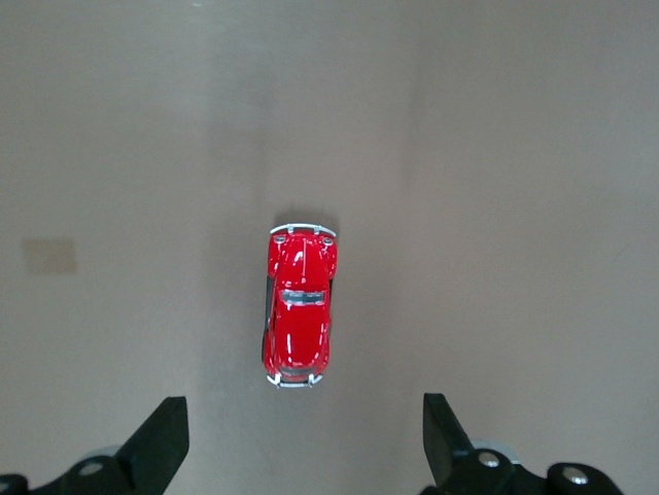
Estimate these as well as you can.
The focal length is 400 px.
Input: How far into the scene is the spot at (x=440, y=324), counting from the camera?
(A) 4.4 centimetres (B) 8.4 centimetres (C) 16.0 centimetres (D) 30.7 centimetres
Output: D
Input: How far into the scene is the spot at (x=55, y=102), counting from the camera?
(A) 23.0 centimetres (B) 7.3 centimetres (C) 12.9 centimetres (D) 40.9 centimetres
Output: A
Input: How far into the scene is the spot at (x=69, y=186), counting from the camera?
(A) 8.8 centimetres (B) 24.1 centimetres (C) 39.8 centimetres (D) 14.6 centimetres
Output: B
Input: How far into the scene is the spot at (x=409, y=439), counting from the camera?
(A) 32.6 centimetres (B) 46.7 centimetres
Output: A
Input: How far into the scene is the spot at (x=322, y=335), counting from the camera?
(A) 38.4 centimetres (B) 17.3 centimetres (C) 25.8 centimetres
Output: C
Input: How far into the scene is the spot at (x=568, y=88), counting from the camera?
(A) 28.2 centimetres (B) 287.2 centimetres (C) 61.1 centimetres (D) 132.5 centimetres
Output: A
